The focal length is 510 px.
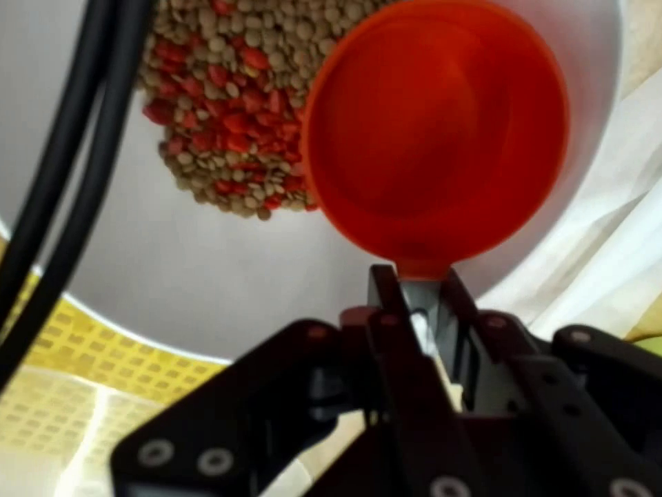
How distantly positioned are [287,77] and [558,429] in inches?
5.29

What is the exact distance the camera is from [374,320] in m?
0.129

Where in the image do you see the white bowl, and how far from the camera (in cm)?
(174, 269), 17.9 cm

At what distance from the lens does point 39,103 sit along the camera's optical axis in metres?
0.140

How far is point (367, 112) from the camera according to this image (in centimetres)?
17.7

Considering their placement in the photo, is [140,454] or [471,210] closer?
[140,454]

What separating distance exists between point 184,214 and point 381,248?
0.074 metres

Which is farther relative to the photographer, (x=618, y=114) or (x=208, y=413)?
(x=618, y=114)

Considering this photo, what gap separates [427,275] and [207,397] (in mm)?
88

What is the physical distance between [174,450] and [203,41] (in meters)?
0.122

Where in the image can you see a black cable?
[88,192]

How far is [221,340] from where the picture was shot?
188mm

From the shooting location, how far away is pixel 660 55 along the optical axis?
21.5 centimetres

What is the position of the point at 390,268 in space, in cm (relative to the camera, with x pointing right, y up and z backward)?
(1.9, -0.7, -16.3)

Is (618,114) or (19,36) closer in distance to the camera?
(19,36)

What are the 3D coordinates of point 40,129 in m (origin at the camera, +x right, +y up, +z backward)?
(-0.082, 0.034, -0.142)

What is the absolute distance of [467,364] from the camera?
0.132m

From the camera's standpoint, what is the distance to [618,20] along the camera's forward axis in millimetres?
134

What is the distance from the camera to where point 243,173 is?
0.618 ft

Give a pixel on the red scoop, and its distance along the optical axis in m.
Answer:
(436,131), 0.184 m
